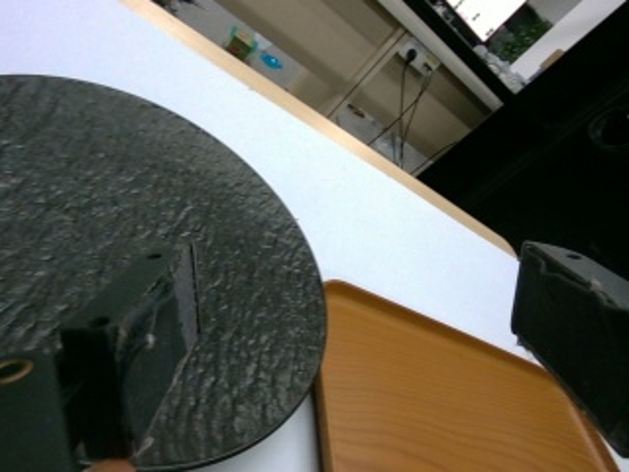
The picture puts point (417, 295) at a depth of 38.8 cm.
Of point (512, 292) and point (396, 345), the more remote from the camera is point (512, 292).
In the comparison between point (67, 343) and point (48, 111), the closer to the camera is point (67, 343).
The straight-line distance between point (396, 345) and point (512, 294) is 34.2 cm.
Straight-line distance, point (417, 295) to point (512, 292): 26.9 cm.
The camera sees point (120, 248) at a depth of 20.2 cm.
